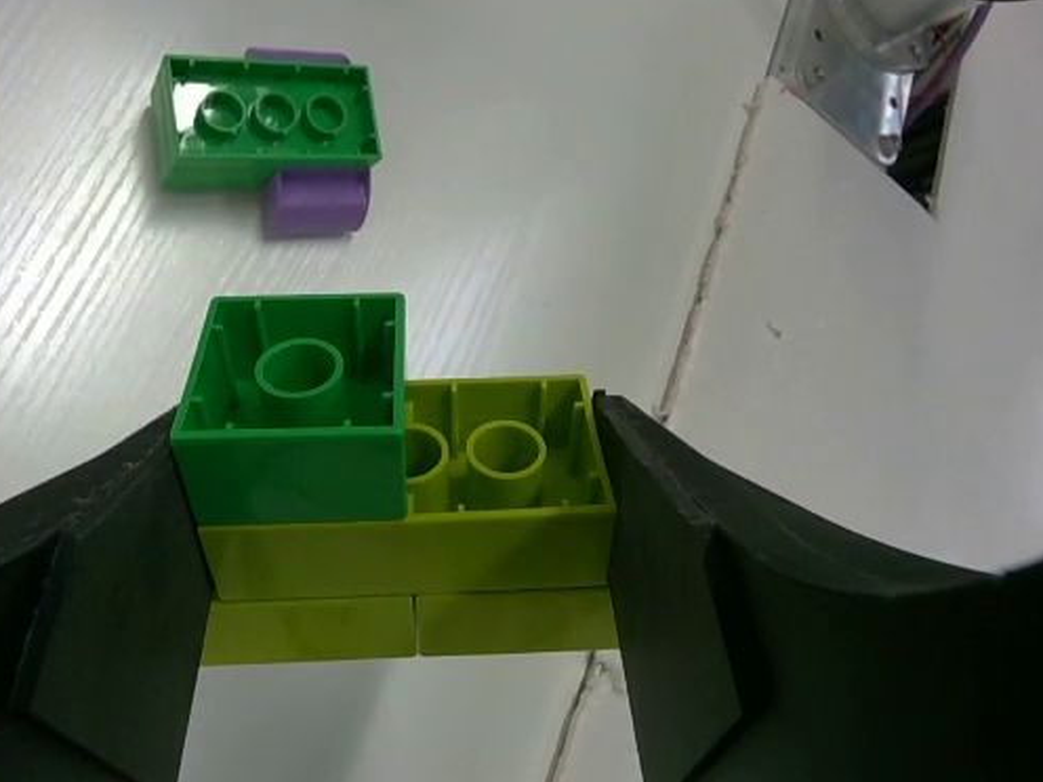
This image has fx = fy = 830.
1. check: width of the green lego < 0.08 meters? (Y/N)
Y
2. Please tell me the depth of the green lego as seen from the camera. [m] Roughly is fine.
The depth is 0.12 meters.
